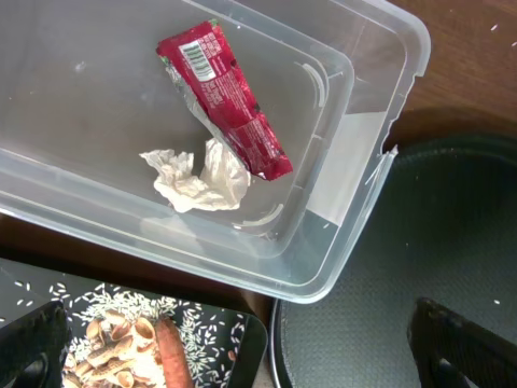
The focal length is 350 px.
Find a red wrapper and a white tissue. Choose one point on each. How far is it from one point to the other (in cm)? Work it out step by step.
Red wrapper: at (196, 54), depth ≈ 27.0 cm
White tissue: at (211, 193), depth ≈ 27.2 cm
Offset across the image ≈ 10.8 cm
Depth offset = 27.2 - 27.0 = 0.2 cm
Total distance = sqrt(offset across the image^2 + depth offset^2) = sqrt(10.8^2 + 0.2^2) = 10.8 cm
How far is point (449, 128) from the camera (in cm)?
33.0
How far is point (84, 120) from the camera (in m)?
0.284
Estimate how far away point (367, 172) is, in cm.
22.1
